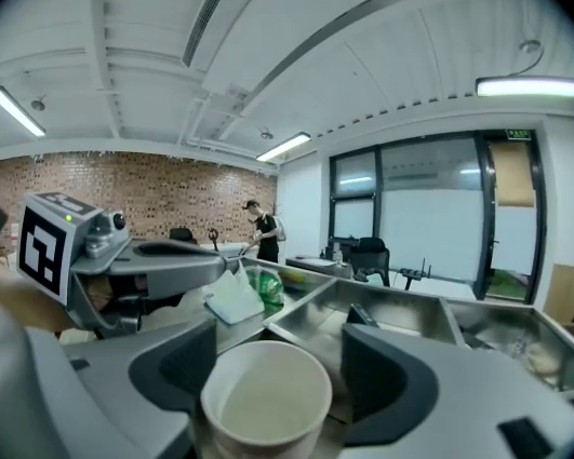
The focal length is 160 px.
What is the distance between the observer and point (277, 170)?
12.596 feet

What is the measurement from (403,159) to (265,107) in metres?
2.272

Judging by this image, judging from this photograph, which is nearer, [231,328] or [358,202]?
[231,328]

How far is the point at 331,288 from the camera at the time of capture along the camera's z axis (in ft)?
1.068

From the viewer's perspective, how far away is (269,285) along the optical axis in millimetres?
393

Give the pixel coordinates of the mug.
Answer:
(265, 405)

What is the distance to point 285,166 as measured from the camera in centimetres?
369.2

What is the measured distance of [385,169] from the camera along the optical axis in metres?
2.482

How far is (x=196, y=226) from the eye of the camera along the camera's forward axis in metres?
2.879

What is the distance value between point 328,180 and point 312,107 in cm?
138.1

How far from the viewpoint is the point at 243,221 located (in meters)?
3.539

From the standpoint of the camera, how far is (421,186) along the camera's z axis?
2082mm

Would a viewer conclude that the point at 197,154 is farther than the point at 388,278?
Yes

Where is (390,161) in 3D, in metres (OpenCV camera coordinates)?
(1.730, -1.152, 2.410)

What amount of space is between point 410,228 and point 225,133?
327.6cm

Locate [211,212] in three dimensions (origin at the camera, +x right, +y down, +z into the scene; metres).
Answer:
(-1.504, -0.360, 3.067)

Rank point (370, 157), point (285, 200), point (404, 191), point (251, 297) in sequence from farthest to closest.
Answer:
point (285, 200) → point (370, 157) → point (404, 191) → point (251, 297)

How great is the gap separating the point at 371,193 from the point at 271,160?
87.13 inches
